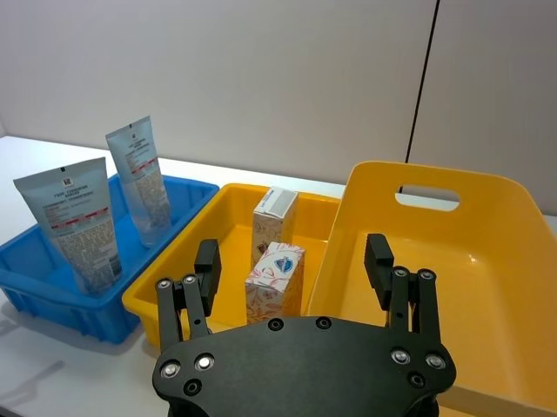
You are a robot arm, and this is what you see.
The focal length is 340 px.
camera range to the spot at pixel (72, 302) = 32.6 centimetres
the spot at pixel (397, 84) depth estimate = 49.6 centimetres
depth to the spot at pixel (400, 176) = 43.5 centimetres
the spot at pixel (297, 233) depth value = 49.3 centimetres
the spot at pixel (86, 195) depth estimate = 32.2 centimetres
